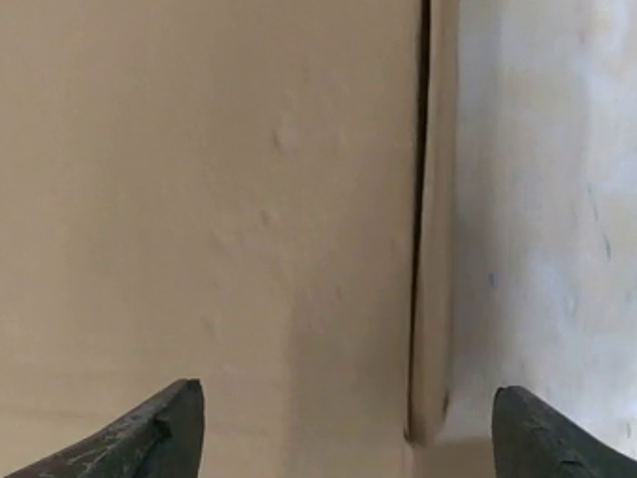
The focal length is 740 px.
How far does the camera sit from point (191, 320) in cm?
19.8

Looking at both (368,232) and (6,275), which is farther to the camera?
(6,275)

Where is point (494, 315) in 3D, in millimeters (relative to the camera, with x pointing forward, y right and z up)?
(242, 59, -25)

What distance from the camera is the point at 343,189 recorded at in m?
0.189

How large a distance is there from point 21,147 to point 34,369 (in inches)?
2.46

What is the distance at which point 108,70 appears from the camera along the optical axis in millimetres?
208

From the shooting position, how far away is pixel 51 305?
209mm

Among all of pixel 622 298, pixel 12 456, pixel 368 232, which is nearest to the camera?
pixel 368 232

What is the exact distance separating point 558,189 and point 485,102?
0.122 feet

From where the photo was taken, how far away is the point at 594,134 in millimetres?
236

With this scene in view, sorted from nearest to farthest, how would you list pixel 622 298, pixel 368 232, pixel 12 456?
pixel 368 232, pixel 12 456, pixel 622 298

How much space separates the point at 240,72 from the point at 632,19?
5.01 inches

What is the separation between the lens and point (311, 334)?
0.620 ft

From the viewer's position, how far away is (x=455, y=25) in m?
0.246

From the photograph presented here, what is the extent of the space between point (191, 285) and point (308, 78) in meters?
0.062

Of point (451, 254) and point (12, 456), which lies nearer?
point (12, 456)

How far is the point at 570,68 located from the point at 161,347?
0.154 metres

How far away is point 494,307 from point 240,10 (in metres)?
0.122

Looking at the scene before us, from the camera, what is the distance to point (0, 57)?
217mm

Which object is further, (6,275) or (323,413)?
(6,275)

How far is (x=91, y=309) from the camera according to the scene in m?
0.205

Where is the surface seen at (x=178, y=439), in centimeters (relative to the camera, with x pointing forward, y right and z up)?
(13.0, -2.5, -3.6)

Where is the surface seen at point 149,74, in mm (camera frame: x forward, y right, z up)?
(205, -45, 44)
